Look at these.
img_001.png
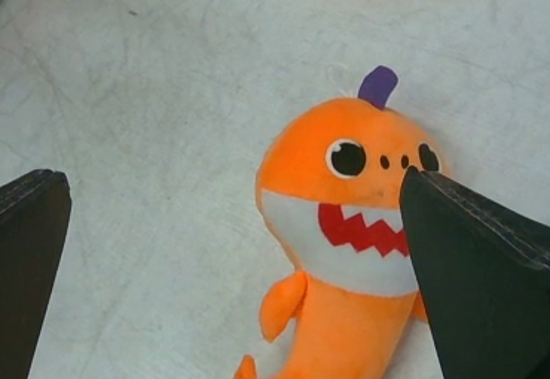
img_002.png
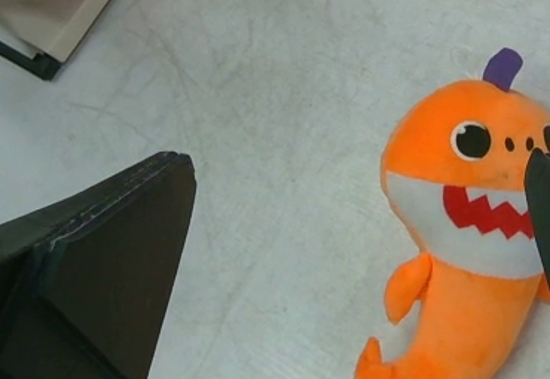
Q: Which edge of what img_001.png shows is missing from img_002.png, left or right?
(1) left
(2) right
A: (2) right
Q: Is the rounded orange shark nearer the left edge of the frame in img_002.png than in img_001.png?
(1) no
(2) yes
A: (1) no
